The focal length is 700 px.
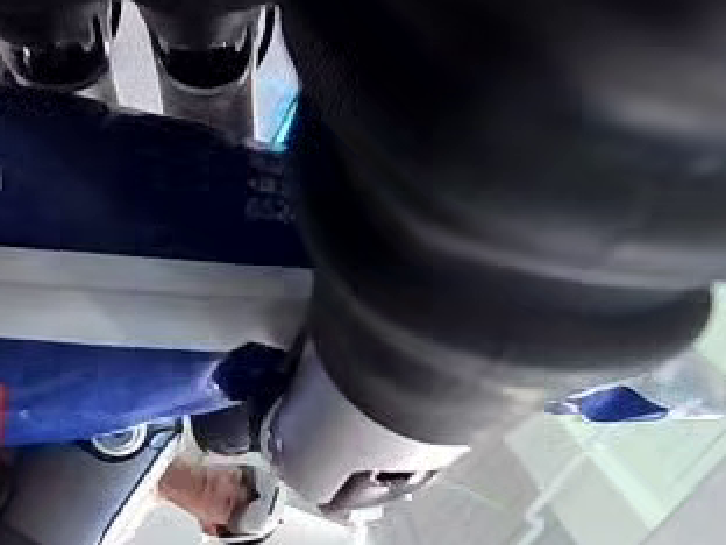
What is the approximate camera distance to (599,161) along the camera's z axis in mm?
75

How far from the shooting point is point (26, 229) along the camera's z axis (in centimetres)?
11.2

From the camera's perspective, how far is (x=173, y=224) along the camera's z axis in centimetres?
11.7

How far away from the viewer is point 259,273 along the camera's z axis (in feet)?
0.40

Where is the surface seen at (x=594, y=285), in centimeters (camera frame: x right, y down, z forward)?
(2.7, 0.2, 8.5)

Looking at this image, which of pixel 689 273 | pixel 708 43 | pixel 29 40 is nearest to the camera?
pixel 708 43

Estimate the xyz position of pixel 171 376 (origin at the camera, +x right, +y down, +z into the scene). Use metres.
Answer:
(-0.035, 0.019, 0.123)

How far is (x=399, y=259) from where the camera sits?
86 mm

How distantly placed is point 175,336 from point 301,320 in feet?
0.07

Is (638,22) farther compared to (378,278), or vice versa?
(378,278)

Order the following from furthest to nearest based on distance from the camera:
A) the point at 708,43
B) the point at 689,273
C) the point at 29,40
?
the point at 29,40 → the point at 689,273 → the point at 708,43

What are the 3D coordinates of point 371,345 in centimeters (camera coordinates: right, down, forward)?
(0.1, 1.1, 10.2)

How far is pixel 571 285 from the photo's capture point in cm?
8.5

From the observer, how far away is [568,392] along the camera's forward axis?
0.10 meters

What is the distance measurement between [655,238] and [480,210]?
1.8 centimetres

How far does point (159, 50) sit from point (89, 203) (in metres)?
0.03

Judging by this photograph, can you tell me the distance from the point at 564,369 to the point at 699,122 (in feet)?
0.11

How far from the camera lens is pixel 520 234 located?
8.2 centimetres

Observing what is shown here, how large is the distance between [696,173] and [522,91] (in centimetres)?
1.9

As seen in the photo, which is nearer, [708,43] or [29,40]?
[708,43]

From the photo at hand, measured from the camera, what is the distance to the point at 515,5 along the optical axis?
6.4 centimetres

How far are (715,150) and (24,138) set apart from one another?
88mm
